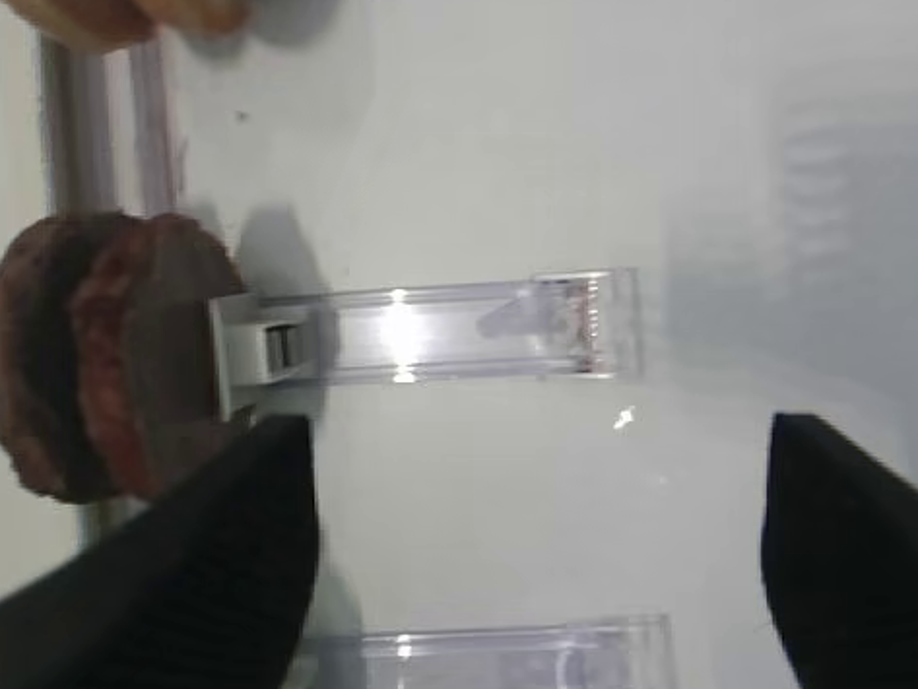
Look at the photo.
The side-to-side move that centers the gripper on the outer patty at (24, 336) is 14.2 centimetres left.
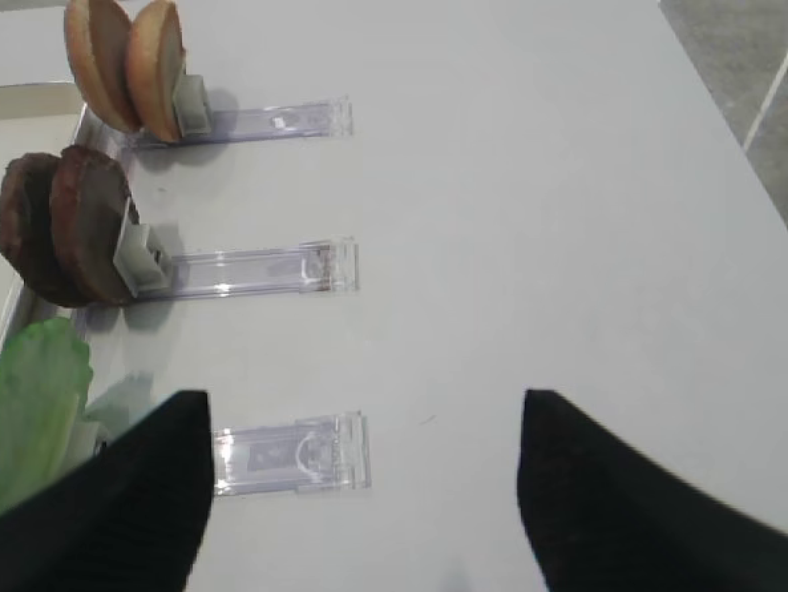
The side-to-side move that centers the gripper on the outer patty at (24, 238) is 17.5 centimetres left.
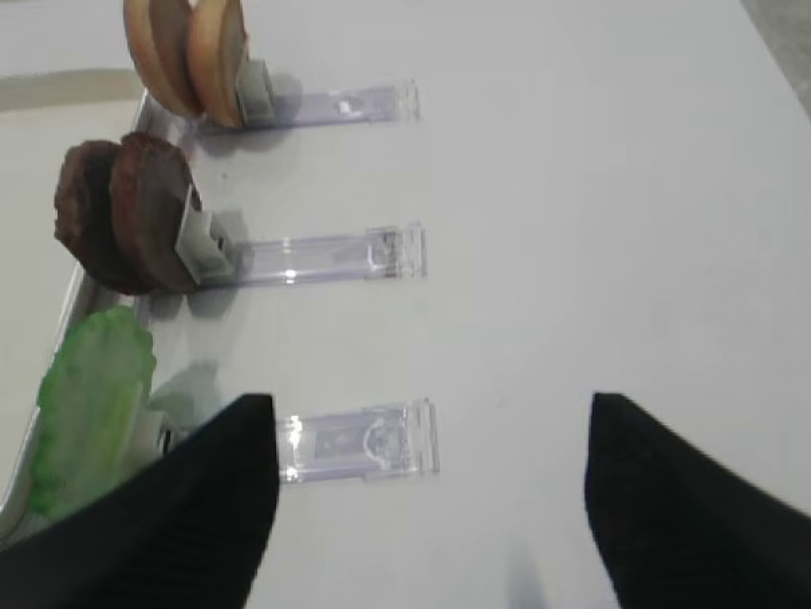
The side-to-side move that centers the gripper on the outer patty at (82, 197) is 17.8 centimetres left.
